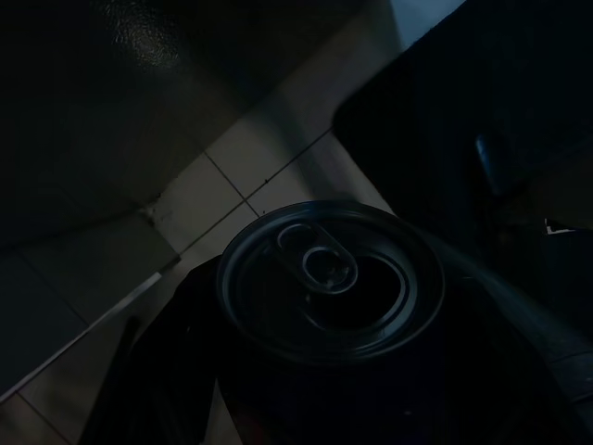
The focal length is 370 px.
**Tell me how far into the scene the can @ x=329, y=279 sits, measured from the camera. Report lengths in centimetres. Tell me briefly.**
Estimated at 7.7 centimetres.

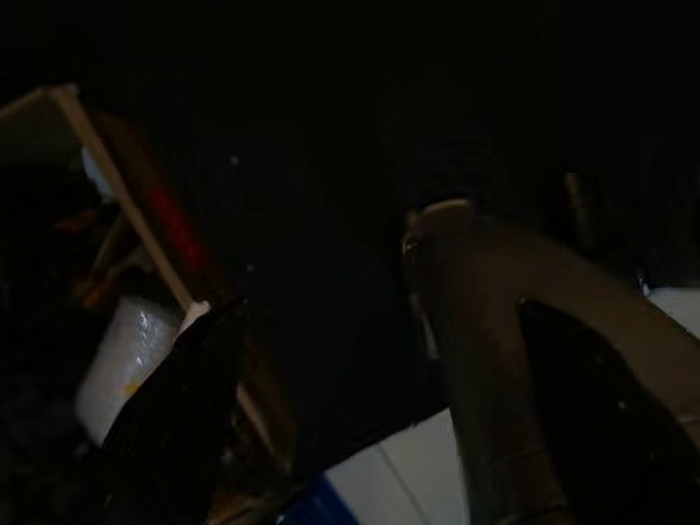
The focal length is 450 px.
**Tell me how far into the scene the spot at pixel x=265, y=263 sits, measured from the camera. Report lengths in centimetres. Tell me briefly.**
Estimated at 38.1 centimetres.

